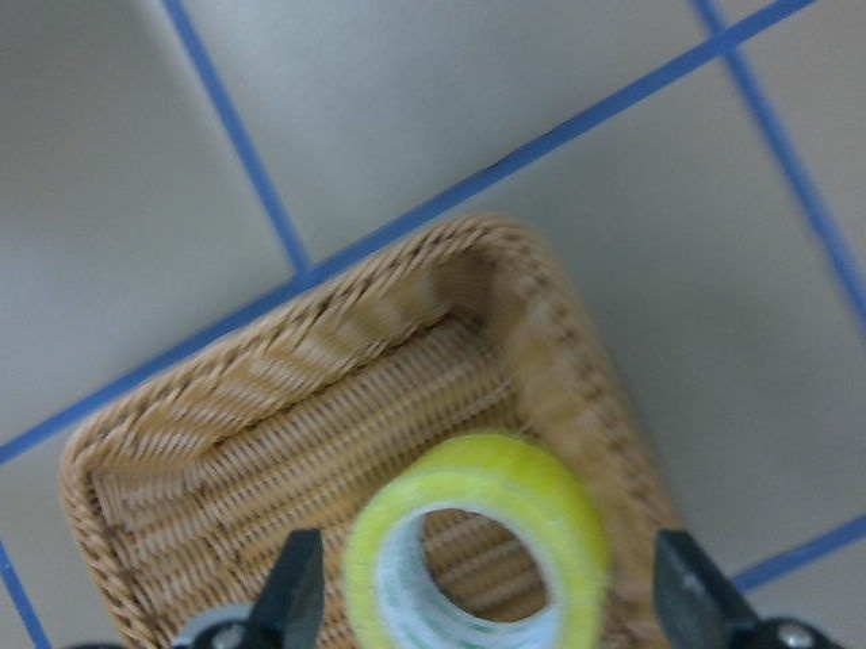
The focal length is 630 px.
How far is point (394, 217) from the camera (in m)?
0.336
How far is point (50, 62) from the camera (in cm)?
36.1
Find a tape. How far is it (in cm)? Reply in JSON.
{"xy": [494, 476], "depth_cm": 25.2}
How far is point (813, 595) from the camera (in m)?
0.311
